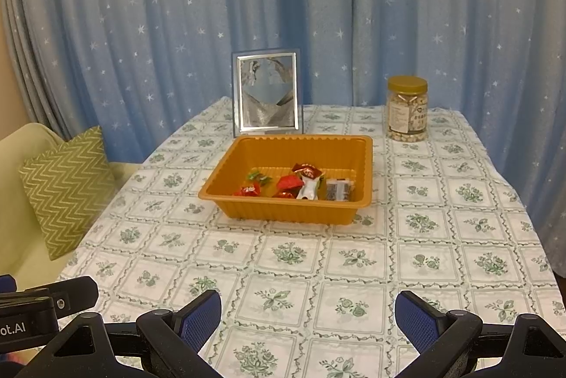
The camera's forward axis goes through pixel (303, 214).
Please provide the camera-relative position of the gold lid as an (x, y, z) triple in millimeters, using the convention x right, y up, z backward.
(213, 300, -672)
